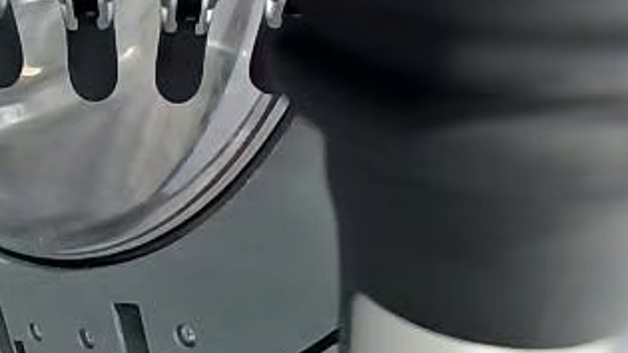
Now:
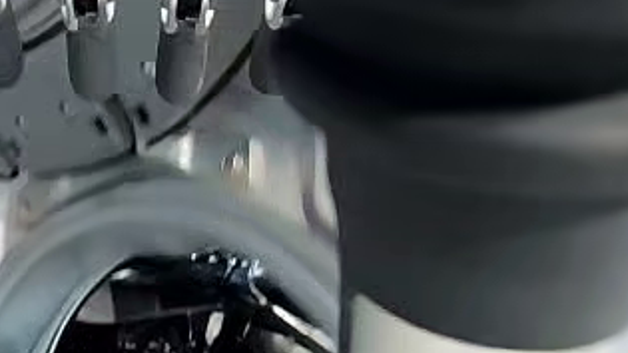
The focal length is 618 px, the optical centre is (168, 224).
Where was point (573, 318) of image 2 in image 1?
on the gripper
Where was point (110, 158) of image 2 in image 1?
out of view
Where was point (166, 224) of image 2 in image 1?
out of view
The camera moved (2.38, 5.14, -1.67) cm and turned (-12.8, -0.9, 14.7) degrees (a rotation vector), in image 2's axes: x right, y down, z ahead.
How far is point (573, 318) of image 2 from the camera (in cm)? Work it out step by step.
Match in image 1: it moves with the camera, so can't triangulate
Depth ≈ 5.1 cm
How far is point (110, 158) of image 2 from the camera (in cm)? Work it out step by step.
Match in image 1: out of view, so can't triangulate
Depth ≈ 31.7 cm
